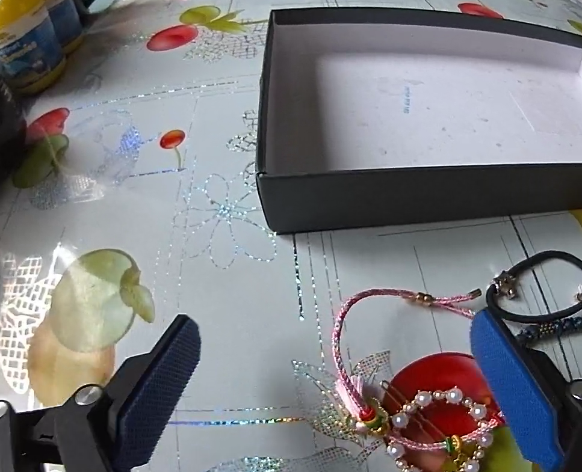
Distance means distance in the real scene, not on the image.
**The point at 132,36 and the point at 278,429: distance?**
37.2 cm

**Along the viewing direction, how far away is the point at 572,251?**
15.5 cm

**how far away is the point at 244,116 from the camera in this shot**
22.7 cm

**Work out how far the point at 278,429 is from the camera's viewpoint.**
12.7 cm

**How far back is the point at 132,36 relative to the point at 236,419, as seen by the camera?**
18.9 cm

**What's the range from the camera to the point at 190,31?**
30.9 cm

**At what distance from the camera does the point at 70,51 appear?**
31.2 cm

